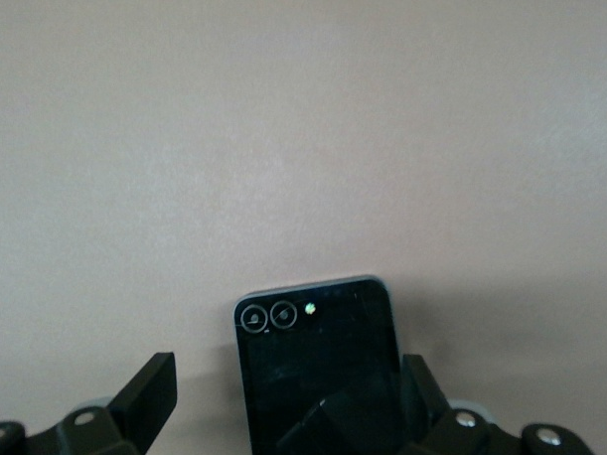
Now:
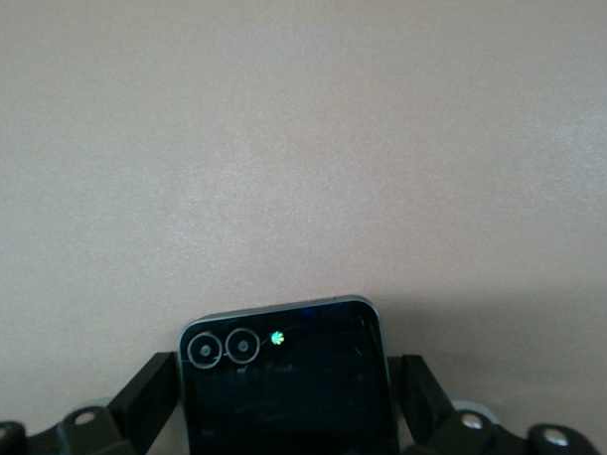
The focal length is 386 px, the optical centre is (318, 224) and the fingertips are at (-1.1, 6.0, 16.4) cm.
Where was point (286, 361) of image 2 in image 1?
[317, 327]
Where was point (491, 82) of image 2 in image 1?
[488, 90]
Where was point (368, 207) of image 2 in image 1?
[379, 203]
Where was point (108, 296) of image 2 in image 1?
[171, 278]
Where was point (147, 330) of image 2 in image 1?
[203, 305]
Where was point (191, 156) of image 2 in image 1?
[234, 164]
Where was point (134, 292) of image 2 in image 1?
[192, 275]
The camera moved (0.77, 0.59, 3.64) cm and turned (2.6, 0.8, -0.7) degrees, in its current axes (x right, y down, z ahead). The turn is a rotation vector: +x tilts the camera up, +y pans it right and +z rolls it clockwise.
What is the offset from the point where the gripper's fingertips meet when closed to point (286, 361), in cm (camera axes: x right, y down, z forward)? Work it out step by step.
Match in image 1: (317, 327)
Lens distortion: small
Without the rotation = (317, 327) rotated by (-2.6, -0.8, 0.7) degrees = (310, 346)
Parallax in x = 310 - 286 = 24 px
Pixels from centre = 310 - 318 = -8 px
Depth = (focal length * move right - pixels from centre * move ahead) / parallax = (386 * 0.77 - (-8) * 3.64) / 24 = (297.22 - (-29.12)) / 24 = 326.34 / 24 = 13.6 cm
Right of the camera = (x - centre x) * depth / focal length = (286 - 318) * 13.6 / 386 = -1.1 cm
Down from the camera = (y - centre y) * depth / focal length = (361 - 224) * 13.6 / 386 = 4.8 cm
Offset = (right, down, depth) - fingertips = (-1.1, 4.8, 13.6) - (-1.1, 6.0, 16.4) = (0.0, -1.2, -2.8) cm
Would closing now pinch that exact spot? maybe
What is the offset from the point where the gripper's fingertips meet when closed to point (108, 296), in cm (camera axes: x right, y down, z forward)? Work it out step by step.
Match in image 1: (171, 278)
Lens distortion: small
Without the rotation = (171, 278) rotated by (-2.6, -0.8, 0.7) degrees = (163, 294)
Parallax in x = 163 - 108 = 55 px
Pixels from centre = 163 - 318 = -155 px
Depth = (focal length * move right - pixels from centre * move ahead) / parallax = (386 * 0.77 - (-155) * 3.64) / 55 = (297.22 - (-564.2)) / 55 = 861.42 / 55 = 15.7 cm
Right of the camera = (x - centre x) * depth / focal length = (108 - 318) * 15.7 / 386 = -8.5 cm
Down from the camera = (y - centre y) * depth / focal length = (296 - 224) * 15.7 / 386 = 2.9 cm
Offset = (right, down, depth) - fingertips = (-8.5, 2.9, 15.7) - (-1.1, 6.0, 16.4) = (-7.4, -3.1, -0.7) cm
Would closing now pinch that exact spot? no
